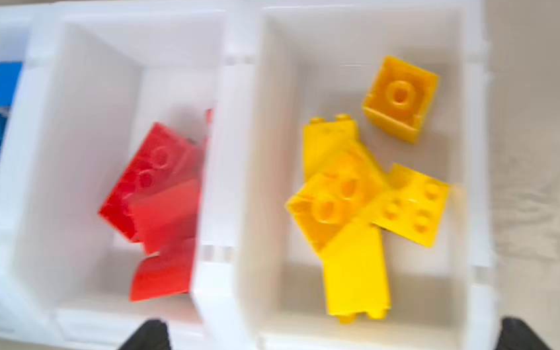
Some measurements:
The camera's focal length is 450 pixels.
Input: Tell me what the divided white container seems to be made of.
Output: It seems to be made of plastic.
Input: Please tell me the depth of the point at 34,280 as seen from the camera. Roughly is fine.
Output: 27 centimeters.
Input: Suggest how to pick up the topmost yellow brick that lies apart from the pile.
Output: Grip its opposite sides from above.
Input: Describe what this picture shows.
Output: Red and yellow toy bricks sit in separate compartments of a white container, with a bit of something blue at the left edge.
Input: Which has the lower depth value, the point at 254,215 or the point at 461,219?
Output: The point at 461,219.
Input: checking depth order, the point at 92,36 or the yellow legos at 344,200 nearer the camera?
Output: The yellow legos at 344,200.
